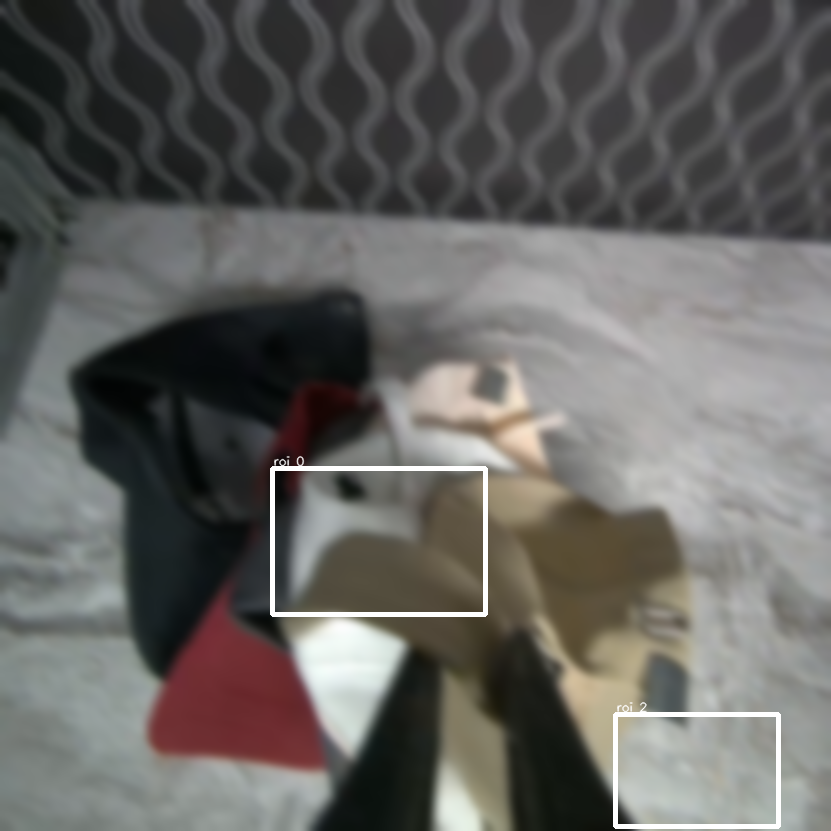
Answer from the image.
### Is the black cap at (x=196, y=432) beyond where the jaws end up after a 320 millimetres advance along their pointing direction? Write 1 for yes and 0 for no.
0

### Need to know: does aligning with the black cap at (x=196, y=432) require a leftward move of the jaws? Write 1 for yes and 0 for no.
1

